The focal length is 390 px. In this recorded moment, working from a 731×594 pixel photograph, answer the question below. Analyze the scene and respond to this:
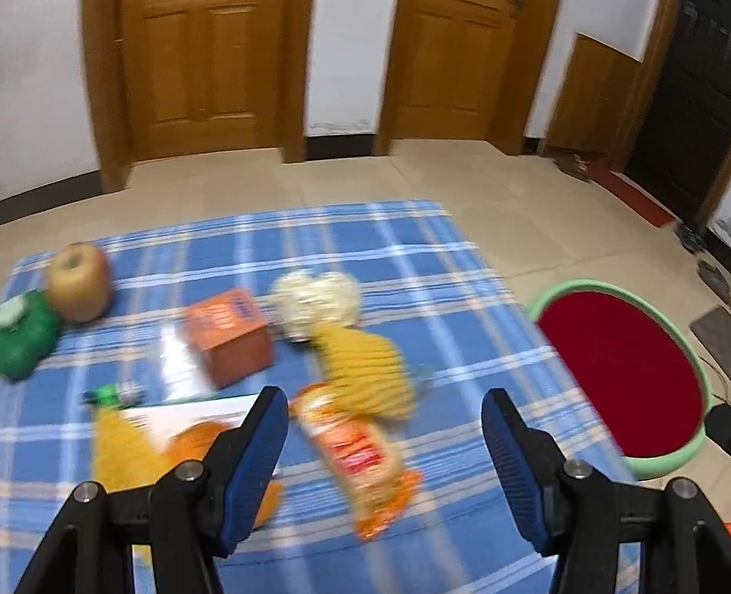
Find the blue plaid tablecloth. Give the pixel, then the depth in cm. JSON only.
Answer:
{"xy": [332, 583], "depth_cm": 16.7}

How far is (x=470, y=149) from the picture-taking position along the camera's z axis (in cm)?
208.0

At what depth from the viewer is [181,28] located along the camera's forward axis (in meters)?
1.272

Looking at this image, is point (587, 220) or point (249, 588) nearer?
point (249, 588)

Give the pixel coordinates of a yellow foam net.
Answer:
[366,370]

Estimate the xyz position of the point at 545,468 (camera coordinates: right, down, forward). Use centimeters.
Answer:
(4.0, 3.8, 7.3)

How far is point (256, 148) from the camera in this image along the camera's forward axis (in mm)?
1805

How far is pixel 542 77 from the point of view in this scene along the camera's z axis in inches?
70.45

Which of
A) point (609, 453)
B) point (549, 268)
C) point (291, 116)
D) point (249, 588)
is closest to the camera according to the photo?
point (249, 588)

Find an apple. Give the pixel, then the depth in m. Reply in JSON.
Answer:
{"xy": [79, 282], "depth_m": 0.247}

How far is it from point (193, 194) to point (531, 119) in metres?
1.922

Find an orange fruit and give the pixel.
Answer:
[200, 442]

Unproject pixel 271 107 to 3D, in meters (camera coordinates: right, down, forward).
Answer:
(-0.468, -0.916, 1.670)

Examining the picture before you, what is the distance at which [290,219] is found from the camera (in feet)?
1.337

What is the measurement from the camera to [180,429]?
0.193 metres

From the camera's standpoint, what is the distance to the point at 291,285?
263 mm

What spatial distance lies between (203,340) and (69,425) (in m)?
0.134

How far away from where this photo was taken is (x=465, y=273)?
36.8cm

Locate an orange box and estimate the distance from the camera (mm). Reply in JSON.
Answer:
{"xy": [231, 335], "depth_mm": 232}

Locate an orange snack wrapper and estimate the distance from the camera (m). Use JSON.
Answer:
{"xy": [360, 448], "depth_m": 0.211}

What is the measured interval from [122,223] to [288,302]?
55.51 inches

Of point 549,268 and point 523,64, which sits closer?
point 549,268

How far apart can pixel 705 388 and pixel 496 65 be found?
220.1 centimetres
